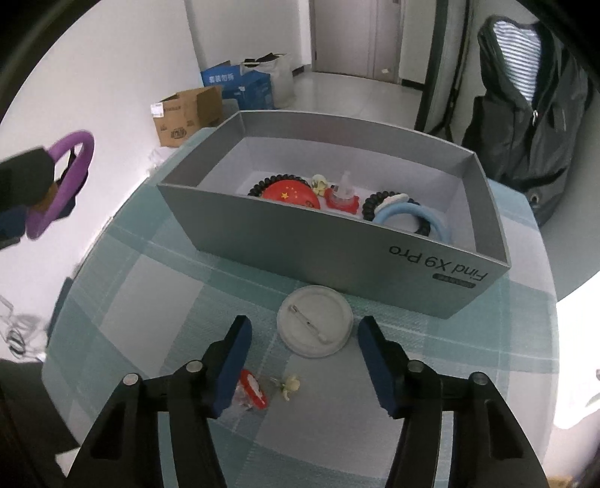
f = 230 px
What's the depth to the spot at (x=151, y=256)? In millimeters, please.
Roughly 156 millimeters.
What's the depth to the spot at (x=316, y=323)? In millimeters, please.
Roughly 125 millimeters.
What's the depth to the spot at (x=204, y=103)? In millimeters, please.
Roughly 653 millimeters.
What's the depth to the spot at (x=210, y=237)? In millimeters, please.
Roughly 133 millimeters.
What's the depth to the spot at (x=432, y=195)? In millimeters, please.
Roughly 157 millimeters.
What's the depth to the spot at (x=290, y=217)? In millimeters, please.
Roughly 93 millimeters.
